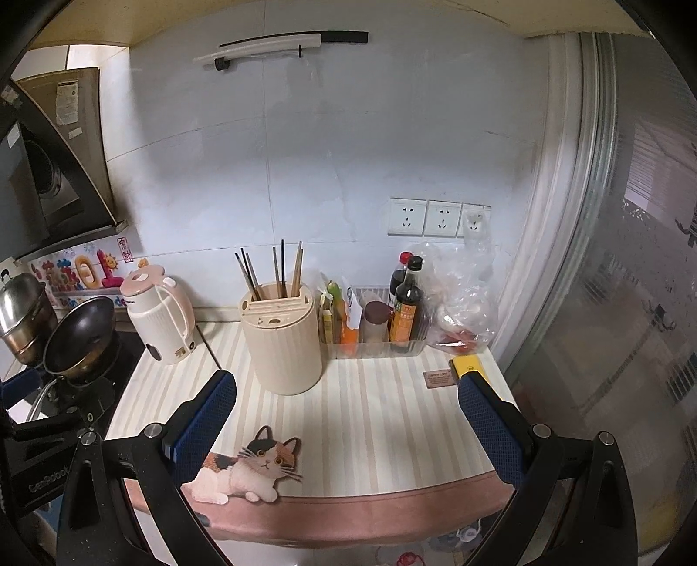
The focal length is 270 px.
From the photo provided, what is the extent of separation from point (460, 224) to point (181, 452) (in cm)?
64.1

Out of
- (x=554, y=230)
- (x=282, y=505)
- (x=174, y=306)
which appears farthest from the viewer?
(x=174, y=306)

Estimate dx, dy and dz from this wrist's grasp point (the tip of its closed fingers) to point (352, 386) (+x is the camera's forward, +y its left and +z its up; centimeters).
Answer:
(42.3, -0.8, -15.7)

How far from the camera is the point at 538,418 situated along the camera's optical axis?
53.1 centimetres

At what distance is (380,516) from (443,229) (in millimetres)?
601

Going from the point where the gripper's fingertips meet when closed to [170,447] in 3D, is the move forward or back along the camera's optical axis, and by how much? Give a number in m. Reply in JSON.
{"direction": "back", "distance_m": 0.069}

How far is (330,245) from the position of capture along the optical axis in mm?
601

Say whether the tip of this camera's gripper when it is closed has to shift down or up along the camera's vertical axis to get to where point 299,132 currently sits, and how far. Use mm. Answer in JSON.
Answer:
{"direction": "up", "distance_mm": 351}

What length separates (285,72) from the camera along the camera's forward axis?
1.175ft

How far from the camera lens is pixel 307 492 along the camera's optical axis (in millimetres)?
362

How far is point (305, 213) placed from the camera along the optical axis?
0.550 metres

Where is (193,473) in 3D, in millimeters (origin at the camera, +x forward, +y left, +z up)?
(66, 54, -62)

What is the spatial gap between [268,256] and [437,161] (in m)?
0.434

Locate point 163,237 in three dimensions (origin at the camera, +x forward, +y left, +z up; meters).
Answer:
(0.538, 0.457, 0.146)

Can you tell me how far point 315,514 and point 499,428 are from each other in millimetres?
415

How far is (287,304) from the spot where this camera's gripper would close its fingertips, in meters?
0.350

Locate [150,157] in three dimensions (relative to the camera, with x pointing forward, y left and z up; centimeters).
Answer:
(41.3, 43.9, 30.7)

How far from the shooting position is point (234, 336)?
0.655m

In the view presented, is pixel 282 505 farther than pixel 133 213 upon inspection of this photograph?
No

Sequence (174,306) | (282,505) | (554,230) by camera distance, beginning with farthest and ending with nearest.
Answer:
(174,306), (554,230), (282,505)

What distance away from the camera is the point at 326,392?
21.18 inches

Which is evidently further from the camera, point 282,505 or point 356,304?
point 356,304

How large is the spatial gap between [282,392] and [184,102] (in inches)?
25.18

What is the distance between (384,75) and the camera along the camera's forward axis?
373 mm

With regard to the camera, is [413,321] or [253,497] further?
[413,321]

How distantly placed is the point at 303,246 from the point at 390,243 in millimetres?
199

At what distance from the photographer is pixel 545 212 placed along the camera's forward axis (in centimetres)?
43.0
